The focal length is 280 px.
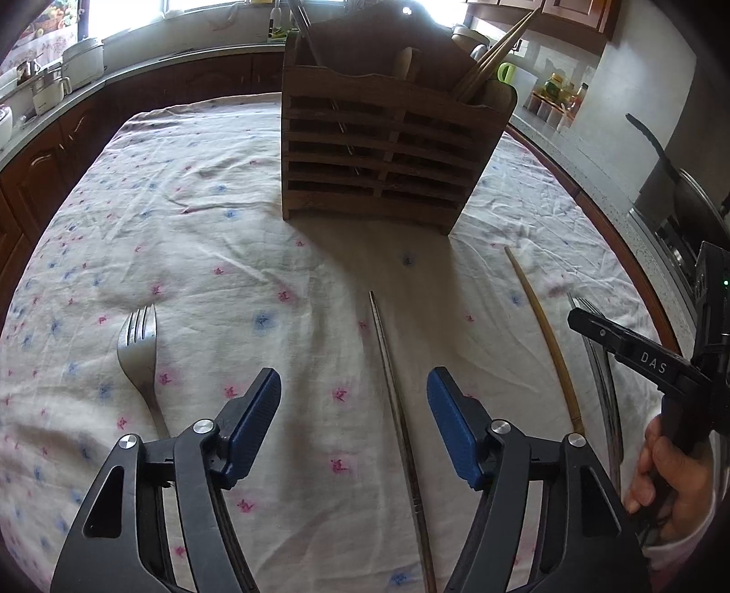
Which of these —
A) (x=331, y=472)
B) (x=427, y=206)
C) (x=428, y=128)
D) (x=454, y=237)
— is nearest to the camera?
(x=331, y=472)

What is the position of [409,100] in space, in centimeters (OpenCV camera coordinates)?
(3.4, -11.7, 13.3)

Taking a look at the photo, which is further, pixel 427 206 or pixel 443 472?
pixel 427 206

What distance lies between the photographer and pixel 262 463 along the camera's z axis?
4.36 inches

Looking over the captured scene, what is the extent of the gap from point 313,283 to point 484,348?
0.388 ft

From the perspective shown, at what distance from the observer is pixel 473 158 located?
167 millimetres

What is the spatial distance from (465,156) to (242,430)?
20.2cm

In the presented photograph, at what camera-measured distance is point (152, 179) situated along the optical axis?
21.4cm

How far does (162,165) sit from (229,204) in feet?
0.422

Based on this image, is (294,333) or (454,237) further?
(454,237)

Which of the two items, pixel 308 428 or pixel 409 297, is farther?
pixel 409 297

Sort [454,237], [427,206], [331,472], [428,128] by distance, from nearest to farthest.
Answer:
[331,472], [428,128], [427,206], [454,237]

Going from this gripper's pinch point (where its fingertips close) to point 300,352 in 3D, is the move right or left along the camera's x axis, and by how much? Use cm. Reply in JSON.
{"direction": "left", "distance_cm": 2.6}

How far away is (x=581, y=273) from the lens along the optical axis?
247 millimetres

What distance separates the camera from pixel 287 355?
0.145 meters

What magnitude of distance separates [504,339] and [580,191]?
0.478m

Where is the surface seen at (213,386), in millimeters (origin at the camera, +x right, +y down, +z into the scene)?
(-70, 44, 127)

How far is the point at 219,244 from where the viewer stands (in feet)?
0.588

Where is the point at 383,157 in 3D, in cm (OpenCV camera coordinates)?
(2.2, -9.4, 16.8)

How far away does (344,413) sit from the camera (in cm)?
13.2

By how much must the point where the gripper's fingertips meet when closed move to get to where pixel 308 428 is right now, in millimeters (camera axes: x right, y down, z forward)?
(-20, 27, -6)

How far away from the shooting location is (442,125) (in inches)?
5.81

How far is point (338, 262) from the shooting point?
0.615ft

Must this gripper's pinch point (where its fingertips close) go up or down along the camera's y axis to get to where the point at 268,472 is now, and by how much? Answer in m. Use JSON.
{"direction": "down", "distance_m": 0.045}

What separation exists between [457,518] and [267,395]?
11.7 centimetres

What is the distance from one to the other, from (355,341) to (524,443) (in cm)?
10.7

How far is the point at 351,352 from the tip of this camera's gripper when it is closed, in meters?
0.022
